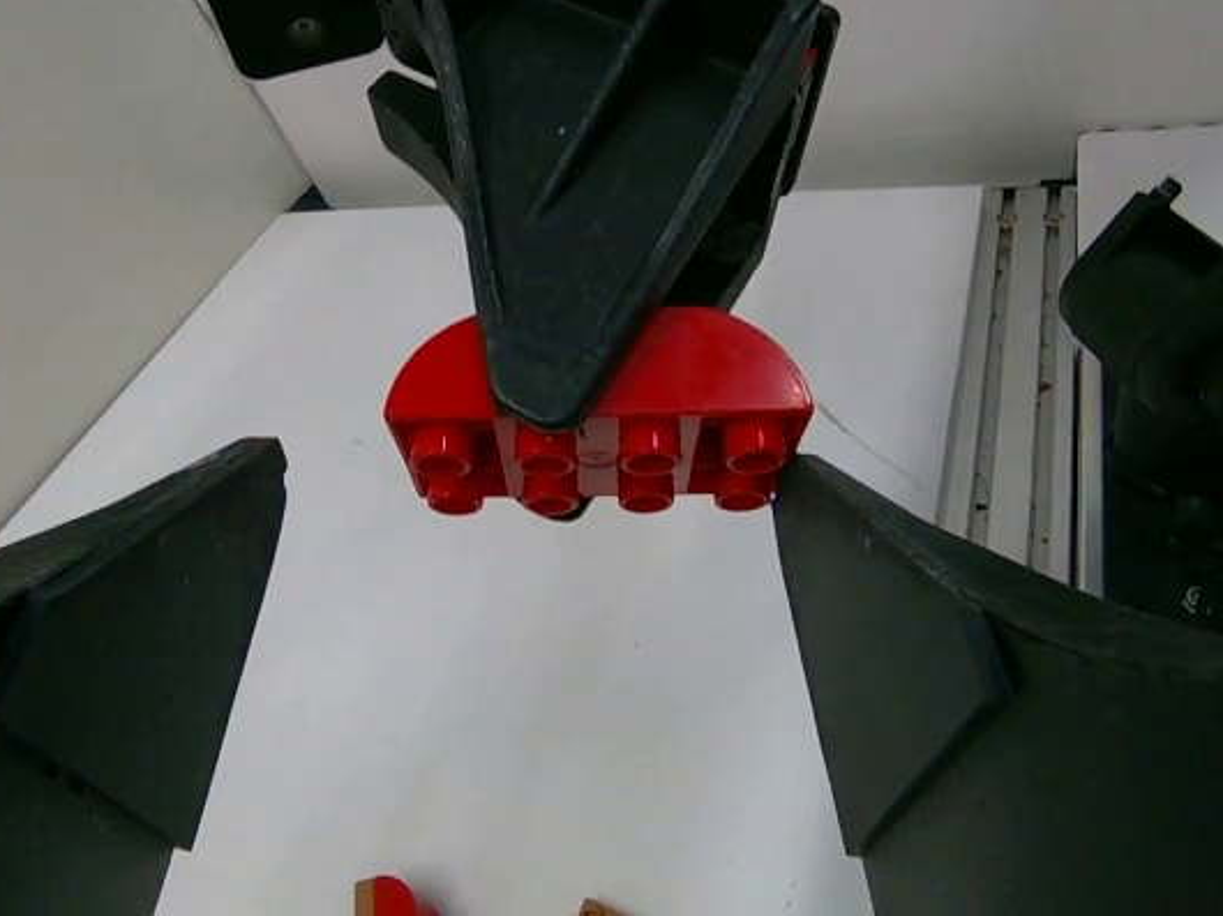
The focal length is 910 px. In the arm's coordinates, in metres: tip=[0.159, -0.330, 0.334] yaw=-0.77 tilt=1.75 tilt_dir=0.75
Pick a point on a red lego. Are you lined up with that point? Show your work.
Red lego: at (707, 409)
Spot straight below the gripper: (524, 471)
Offset right in the picture ≈ 0.032 m
Offset up in the picture ≈ -0.008 m (measured in the arm's xy plane; from this camera angle, the point appears above the landing spot)
Picture right, in the arm's axes = (cos(yaw), sin(yaw)) = (cos(-0.77), sin(-0.77)) = (0.718, -0.696)
Picture up, in the arm's axes = (-sin(yaw), cos(yaw)) = (0.696, 0.718)
Move = offset right × picture right + offset up × picture up = 0.032 × (0.718, -0.696) + (-0.008) × (0.696, 0.718) = (0.017, -0.028) m
Goal = tip + move = (0.159, -0.330) + (0.017, -0.028) = (0.176, -0.358) m
Distance to move = √(0.017² + (-0.028)²) = 0.033 m
Lined up (within 0.02 m)? 0.033 ≥ 0.02, so no
